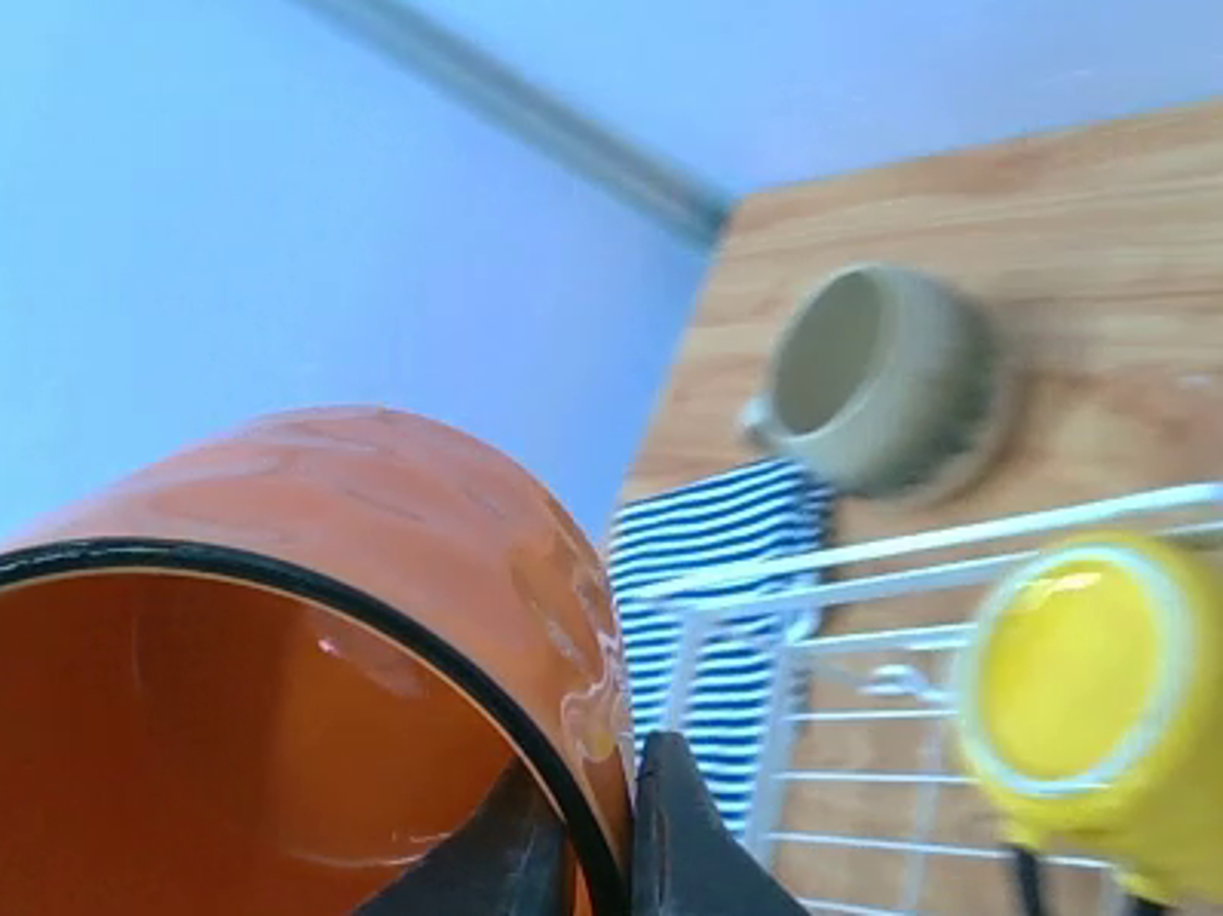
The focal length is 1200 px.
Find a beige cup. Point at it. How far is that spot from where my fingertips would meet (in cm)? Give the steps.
Where the fingertips would meet: pixel (610, 759), depth ≈ 14.9 cm
Beige cup: pixel (887, 393), depth ≈ 49.2 cm
Ahead = object depth − fingertip depth = 49.2 − 14.9 = 34.3 cm
Right of the fingertips ≈ 9.9 cm
Down from the fingertips ≈ -10.5 cm
Total distance = √(ahead² + right² + down²) = √(34.3² + 9.9² + (-10.5)²) = 37.2 cm
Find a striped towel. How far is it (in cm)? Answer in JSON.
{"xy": [764, 510], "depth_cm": 65.2}
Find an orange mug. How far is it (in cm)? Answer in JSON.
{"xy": [176, 724], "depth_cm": 15.6}
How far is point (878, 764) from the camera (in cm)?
54.0
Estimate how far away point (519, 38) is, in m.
0.731
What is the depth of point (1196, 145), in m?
0.508
